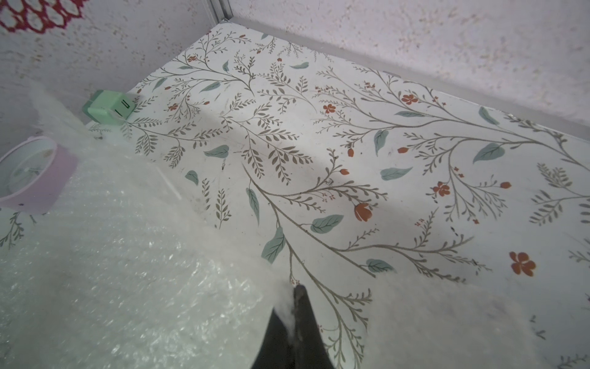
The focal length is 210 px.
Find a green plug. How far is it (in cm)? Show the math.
Location: (109, 106)
Opposite edges: (97, 121), (120, 92)
Span in pixels = sqrt((120 - 97)^2 + (121 - 92)^2) = 37 px
Real span ≈ 5.1 cm
Depth = focal length * real span / span in pixels = 210 * 5.1 / 37 = 28.9 cm
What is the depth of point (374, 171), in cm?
20.7
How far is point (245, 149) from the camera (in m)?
0.243
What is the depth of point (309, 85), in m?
0.279
